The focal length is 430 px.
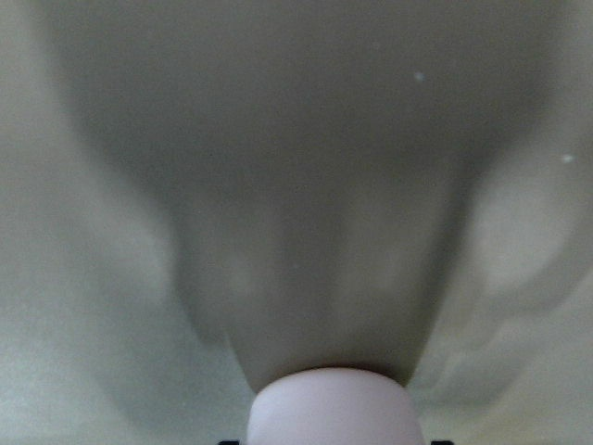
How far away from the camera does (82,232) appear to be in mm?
94

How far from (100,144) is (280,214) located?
3.7 centimetres

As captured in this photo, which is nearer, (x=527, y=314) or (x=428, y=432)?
(x=527, y=314)

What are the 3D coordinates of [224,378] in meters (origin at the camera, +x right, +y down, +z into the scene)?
(-0.025, 0.054, 0.146)

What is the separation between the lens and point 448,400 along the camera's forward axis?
6.45 inches

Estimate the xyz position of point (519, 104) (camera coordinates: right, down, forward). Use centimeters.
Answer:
(3.9, -2.0, 7.5)

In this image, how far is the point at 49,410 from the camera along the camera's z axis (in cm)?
16.1

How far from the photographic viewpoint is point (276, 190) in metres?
0.087

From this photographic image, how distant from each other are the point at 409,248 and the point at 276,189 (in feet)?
0.118

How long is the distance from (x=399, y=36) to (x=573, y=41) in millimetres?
28

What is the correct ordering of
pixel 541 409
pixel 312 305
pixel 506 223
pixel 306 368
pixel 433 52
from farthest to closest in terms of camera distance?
pixel 541 409, pixel 306 368, pixel 312 305, pixel 506 223, pixel 433 52

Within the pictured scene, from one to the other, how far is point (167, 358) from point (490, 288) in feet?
0.321

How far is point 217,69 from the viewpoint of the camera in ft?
0.226

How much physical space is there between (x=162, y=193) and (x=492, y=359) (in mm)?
118

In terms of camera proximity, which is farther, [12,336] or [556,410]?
[556,410]

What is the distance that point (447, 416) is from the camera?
175 mm

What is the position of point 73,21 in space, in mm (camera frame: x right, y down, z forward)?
(-33, -29, 63)

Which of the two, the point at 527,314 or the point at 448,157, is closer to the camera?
the point at 448,157

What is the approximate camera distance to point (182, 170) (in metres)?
0.083

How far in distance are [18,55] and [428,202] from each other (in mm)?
78

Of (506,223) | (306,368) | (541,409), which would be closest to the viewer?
(506,223)

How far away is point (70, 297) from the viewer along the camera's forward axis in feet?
0.364

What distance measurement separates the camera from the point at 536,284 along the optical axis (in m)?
0.112
